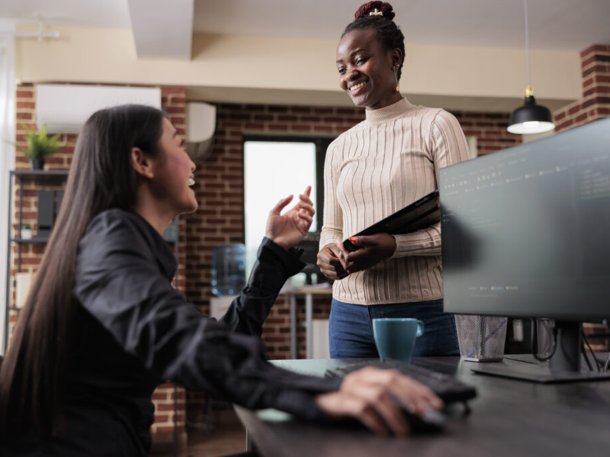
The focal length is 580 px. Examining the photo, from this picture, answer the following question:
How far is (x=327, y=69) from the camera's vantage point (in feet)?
13.5

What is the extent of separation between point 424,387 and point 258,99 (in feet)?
12.6

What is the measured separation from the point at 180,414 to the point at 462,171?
10.7 feet

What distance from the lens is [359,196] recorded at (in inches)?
59.1

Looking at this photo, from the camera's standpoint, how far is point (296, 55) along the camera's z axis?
4.07 metres

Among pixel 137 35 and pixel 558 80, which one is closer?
pixel 137 35

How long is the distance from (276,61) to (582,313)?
3.48 metres

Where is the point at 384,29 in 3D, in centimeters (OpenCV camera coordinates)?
(21, -53, 155)

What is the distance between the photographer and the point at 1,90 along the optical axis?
3.81m

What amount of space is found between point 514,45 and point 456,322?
10.7ft

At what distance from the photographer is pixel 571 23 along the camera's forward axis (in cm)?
392

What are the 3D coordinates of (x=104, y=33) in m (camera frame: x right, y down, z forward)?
(-1.34, -1.30, 3.87)

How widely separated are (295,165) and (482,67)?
67.0 inches

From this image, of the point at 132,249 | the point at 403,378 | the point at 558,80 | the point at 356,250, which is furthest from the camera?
the point at 558,80

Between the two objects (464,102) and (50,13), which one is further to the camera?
(464,102)

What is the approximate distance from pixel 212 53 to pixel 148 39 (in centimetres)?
49

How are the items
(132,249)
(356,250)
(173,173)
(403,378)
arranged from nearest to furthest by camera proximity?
1. (403,378)
2. (132,249)
3. (173,173)
4. (356,250)

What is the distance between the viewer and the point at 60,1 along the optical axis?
3480 mm

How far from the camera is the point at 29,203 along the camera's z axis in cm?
382

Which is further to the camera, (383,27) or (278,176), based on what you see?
(278,176)

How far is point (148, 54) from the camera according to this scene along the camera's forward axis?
3.83 metres

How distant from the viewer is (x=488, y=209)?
3.42 ft

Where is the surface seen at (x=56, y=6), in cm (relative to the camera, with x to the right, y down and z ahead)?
(-152, -136, 355)
